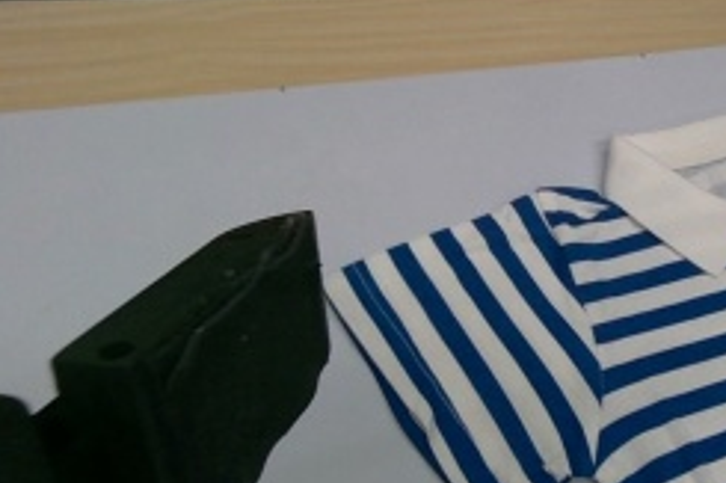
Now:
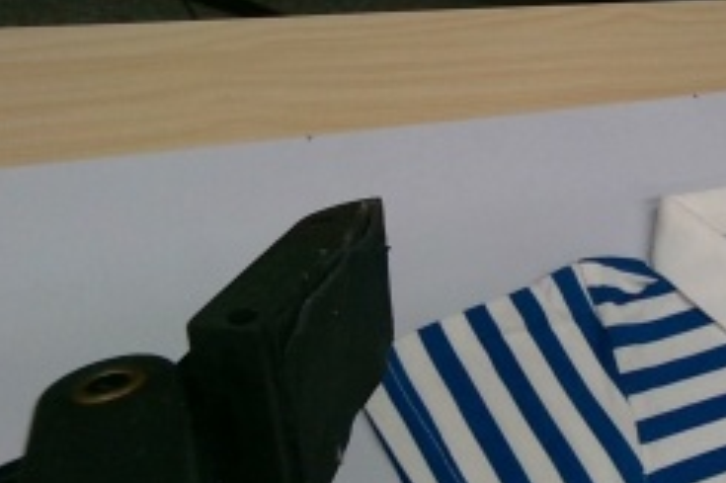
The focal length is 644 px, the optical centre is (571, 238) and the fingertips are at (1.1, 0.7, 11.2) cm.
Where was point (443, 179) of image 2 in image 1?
[407, 122]
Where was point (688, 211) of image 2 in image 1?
[638, 149]
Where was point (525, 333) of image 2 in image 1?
[487, 251]
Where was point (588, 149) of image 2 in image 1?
[543, 97]
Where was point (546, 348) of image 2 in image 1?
[507, 264]
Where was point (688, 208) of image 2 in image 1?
[638, 147]
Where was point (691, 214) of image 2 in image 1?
[641, 152]
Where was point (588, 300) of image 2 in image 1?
[545, 224]
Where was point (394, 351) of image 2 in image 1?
[364, 267]
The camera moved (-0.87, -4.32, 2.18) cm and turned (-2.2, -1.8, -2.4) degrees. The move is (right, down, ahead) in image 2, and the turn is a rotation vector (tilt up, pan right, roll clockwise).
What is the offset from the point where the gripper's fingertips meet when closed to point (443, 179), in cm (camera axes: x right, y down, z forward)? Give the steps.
In image 1: (407, 122)
Lens distortion: small
Without the rotation = (407, 122) rotated by (2.2, 1.8, 2.4) degrees = (433, 91)
Parallax in y = 91 - 179 = -88 px
Pixels from centre = 91 - 238 = -147 px
Depth = (focal length * move down - pixels from centre * move ahead) / parallax = (644 * (-4.32) - (-147) * 2.18) / (-88) = (-2782.08 - (-320.46)) / (-88) = -2461.62 / (-88) = 28.0 cm
Right of the camera = (x - centre x) * depth / focal length = (443 - 571) * 28.0 / 644 = -5.6 cm
Down from the camera = (y - centre y) * depth / focal length = (179 - 238) * 28.0 / 644 = -2.6 cm
From the fingertips = (right, down, depth) - fingertips = (-5.6, -2.6, 28.0) - (1.1, 0.7, 11.2) = (-6.7, -3.3, 16.8) cm
Would closing now pinch that exact spot? no
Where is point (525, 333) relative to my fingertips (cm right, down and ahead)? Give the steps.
In image 1: (487, 251)
Lens distortion: small
Without the rotation = (487, 251) rotated by (2.2, 1.8, 2.4) degrees = (508, 223)
Parallax in y = 223 - 333 = -110 px
Pixels from centre = 223 - 238 = -15 px
Depth = (focal length * move down - pixels from centre * move ahead) / parallax = (644 * (-4.32) - (-15) * 2.18) / (-110) = (-2782.08 - (-32.7)) / (-110) = -2749.38 / (-110) = 25.0 cm
Right of the camera = (x - centre x) * depth / focal length = (525 - 571) * 25.0 / 644 = -1.8 cm
Down from the camera = (y - centre y) * depth / focal length = (333 - 238) * 25.0 / 644 = 3.7 cm
From the fingertips = (right, down, depth) - fingertips = (-1.8, 3.7, 25.0) - (1.1, 0.7, 11.2) = (-2.9, 3.0, 13.8) cm
Would closing now pinch that exact spot? no
